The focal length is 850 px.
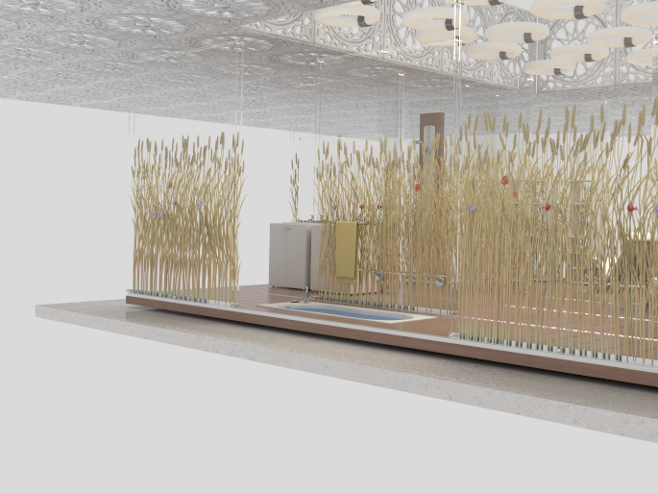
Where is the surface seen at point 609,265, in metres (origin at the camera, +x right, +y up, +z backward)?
(1.85, -0.12, -5.77)

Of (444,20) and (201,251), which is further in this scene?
(444,20)

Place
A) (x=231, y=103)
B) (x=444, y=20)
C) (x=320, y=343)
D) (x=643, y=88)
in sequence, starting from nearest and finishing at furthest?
(x=643, y=88), (x=320, y=343), (x=231, y=103), (x=444, y=20)

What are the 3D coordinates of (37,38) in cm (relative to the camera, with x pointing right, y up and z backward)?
(-319, 227, -909)

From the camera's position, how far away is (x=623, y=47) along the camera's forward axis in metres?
5.66

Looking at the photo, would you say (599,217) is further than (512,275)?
No

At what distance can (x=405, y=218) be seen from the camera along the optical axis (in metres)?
8.43

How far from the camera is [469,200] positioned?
6476 millimetres

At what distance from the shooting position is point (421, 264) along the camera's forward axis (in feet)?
27.3

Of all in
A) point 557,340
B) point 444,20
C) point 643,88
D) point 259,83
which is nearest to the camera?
point 643,88

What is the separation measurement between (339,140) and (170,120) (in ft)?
5.93

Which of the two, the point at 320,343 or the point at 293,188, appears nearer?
the point at 320,343

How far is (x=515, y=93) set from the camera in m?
6.20

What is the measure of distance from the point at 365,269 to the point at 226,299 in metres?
1.40

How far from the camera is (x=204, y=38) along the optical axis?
9.02 meters

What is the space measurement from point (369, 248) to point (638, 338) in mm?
3511

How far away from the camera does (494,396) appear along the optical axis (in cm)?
559

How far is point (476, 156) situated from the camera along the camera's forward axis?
253 inches

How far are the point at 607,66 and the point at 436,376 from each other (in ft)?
7.81

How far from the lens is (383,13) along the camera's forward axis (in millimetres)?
10248

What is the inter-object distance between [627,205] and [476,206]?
1133mm

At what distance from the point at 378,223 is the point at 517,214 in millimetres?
2584

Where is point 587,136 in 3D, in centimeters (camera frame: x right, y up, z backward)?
(174, 74, -585)
